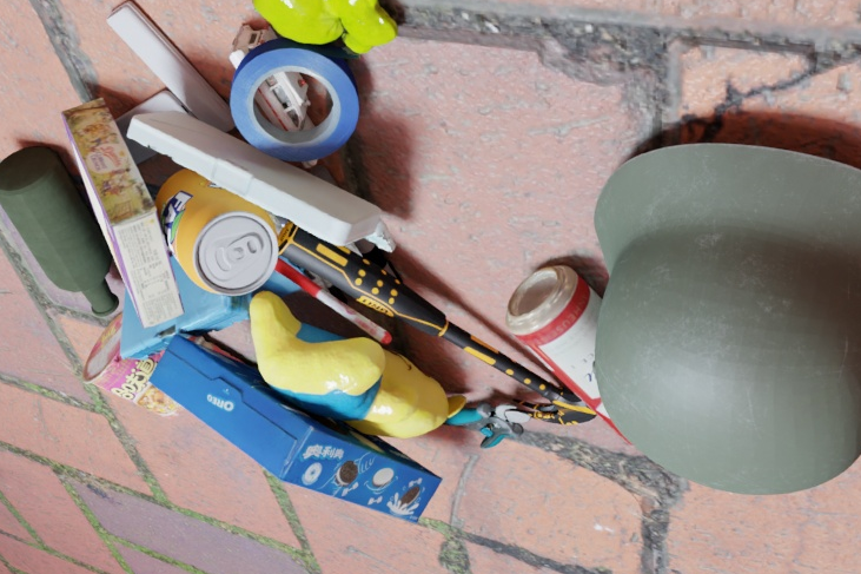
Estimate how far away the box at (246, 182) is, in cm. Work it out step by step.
Endpoints: (132, 116), (393, 247)
True size: about 22.6 cm
Size in pixels = sqrt((393 - 132)^2 + (247 - 116)^2) = 292 px
Focal length: about 1080 px
Distance = focal length * true size / size in pixels = 1080 * 22.6 / 292 = 83.6 cm
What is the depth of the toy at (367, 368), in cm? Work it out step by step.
Endpoints: (248, 307), (463, 407)
True size: about 21.5 cm
Size in pixels = sqrt((463 - 248)^2 + (407 - 307)^2) = 237 px
Distance = focal length * true size / size in pixels = 1080 * 21.5 / 237 = 98.0 cm
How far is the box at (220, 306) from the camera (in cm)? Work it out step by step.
Endpoints: (119, 353), (299, 289)
True size: about 18.8 cm
Size in pixels = sqrt((299 - 119)^2 + (353 - 289)^2) = 191 px
Distance = focal length * true size / size in pixels = 1080 * 18.8 / 191 = 106.3 cm
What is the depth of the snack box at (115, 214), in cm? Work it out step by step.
Endpoints: (86, 102), (167, 322)
True size: about 20.3 cm
Size in pixels = sqrt((167 - 86)^2 + (322 - 102)^2) = 234 px
Distance = focal length * true size / size in pixels = 1080 * 20.3 / 234 = 93.7 cm
